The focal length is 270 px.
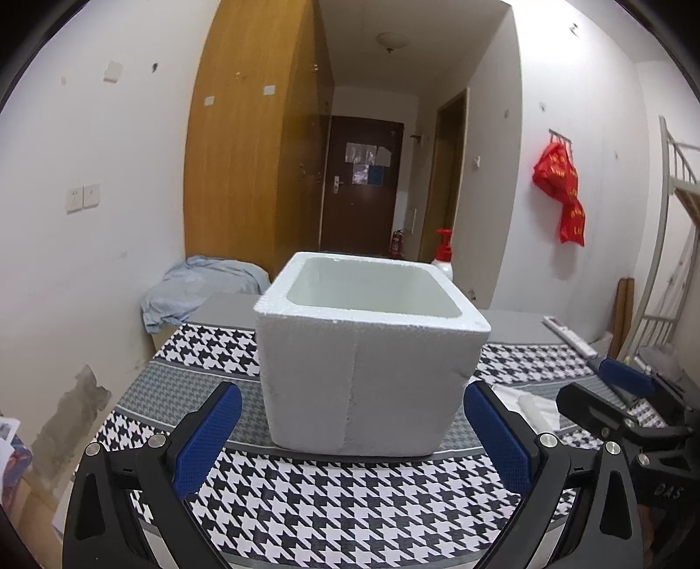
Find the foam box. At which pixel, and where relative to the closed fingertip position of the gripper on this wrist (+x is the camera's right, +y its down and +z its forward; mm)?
(368, 349), offset (12, -3, 57)

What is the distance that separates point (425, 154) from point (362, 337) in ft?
10.659

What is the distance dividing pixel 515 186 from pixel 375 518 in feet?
5.092

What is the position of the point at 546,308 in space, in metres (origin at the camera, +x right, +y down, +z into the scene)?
(1.292, 0.027, 1.454)

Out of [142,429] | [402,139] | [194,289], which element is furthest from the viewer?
[402,139]

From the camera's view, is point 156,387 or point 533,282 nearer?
point 156,387

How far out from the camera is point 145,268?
101.5 centimetres

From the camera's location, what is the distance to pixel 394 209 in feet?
12.212

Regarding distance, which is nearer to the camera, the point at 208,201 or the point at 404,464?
the point at 404,464

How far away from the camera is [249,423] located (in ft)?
0.889

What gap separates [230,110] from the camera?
1.061 metres

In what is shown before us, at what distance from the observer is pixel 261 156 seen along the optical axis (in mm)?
1193

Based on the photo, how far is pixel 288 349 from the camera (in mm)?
187

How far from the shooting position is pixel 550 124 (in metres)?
0.969

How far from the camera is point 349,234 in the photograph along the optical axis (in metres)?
3.868

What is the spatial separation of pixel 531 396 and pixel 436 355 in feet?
0.865

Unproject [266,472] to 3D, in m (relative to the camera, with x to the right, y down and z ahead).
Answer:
(-0.083, 0.163, 0.217)

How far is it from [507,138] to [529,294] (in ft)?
3.172
